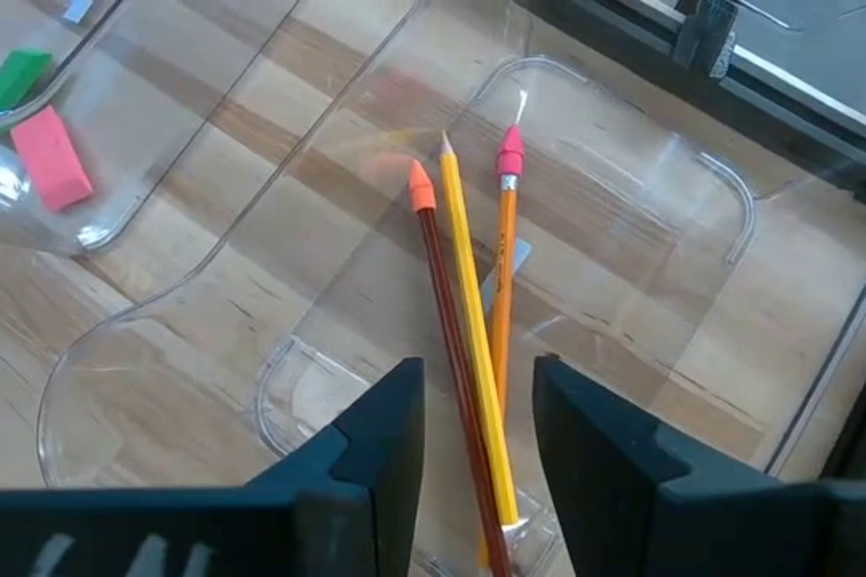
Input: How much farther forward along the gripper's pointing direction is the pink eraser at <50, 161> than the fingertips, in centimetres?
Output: about 15.6 centimetres
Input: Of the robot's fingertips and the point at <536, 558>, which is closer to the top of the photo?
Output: the robot's fingertips
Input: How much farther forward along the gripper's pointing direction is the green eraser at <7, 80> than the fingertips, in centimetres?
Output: about 17.4 centimetres
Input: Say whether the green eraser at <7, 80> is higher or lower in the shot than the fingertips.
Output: higher
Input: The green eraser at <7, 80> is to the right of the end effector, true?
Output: nope
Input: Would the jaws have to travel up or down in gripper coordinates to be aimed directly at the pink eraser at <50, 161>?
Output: up
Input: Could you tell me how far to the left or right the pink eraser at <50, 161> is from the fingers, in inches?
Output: left by 7.7 inches
